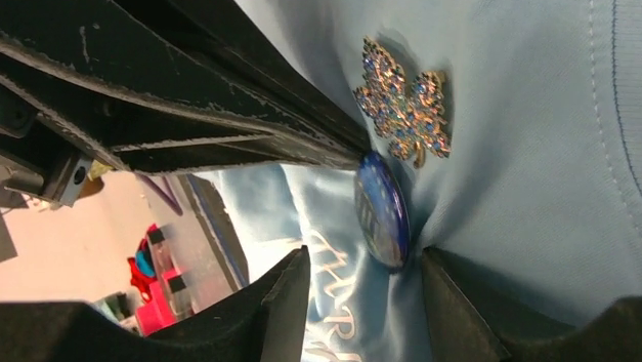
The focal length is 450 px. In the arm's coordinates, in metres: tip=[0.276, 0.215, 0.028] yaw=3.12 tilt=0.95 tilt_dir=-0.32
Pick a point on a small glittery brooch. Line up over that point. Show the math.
Small glittery brooch: pixel (404, 109)
Going straight down, the gripper lands at: (373, 251)
Offset right in the image ~ 0.005 m
Offset up in the image ~ 0.051 m
Image right, in the arm's axes = (cos(yaw), sin(yaw)) = (cos(3.12), sin(3.12)) = (-1.000, 0.022)
Image up, in the arm's axes = (-sin(yaw), cos(yaw)) = (-0.022, -1.000)
Move = offset right * image right + offset up * image up = 0.005 * (-1.000, 0.022) + 0.051 * (-0.022, -1.000) = (-0.006, -0.051) m
Target = tip + move = (0.276, 0.215) + (-0.006, -0.051) = (0.270, 0.164) m
Length of the move = sqrt((-0.006)**2 + (-0.051)**2) = 0.051 m
Lined up already (within 0.02 m)? 0.051 >= 0.02, so no
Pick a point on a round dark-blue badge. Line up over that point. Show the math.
Round dark-blue badge: pixel (381, 207)
Going straight down, the gripper lands at: (373, 251)
Offset right in the image ~ 0.003 m
Offset up in the image ~ 0.018 m
Image right, in the arm's axes = (cos(yaw), sin(yaw)) = (cos(3.12), sin(3.12)) = (-1.000, 0.022)
Image up, in the arm's axes = (-sin(yaw), cos(yaw)) = (-0.022, -1.000)
Move = offset right * image right + offset up * image up = 0.003 * (-1.000, 0.022) + 0.018 * (-0.022, -1.000) = (-0.003, -0.018) m
Target = tip + move = (0.276, 0.215) + (-0.003, -0.018) = (0.273, 0.197) m
Length of the move = sqrt((-0.003)**2 + (-0.018)**2) = 0.018 m
Lined up already (within 0.02 m)? 0.018 < 0.02, so yes
